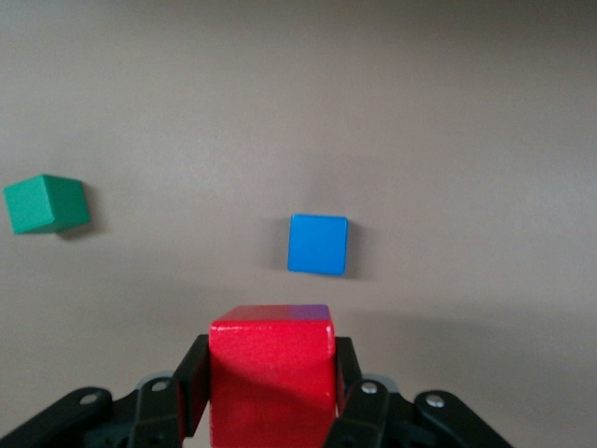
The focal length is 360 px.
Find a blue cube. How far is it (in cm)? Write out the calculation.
Location: (317, 245)
Edge pixels: (288, 243), (347, 246)
Size in the image = sqrt((347 - 288)**2 + (246 - 243)**2) = 59 px
Physical size ~ 4.9 cm
Depth = focal length * physical size / size in the image = 360 * 4.9 / 59 = 29.9 cm
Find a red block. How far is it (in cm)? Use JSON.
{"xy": [271, 374], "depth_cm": 14.1}
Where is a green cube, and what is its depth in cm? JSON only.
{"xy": [47, 204], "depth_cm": 35.3}
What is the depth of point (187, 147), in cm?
38.0
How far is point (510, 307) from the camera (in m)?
0.331
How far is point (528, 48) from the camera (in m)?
0.330
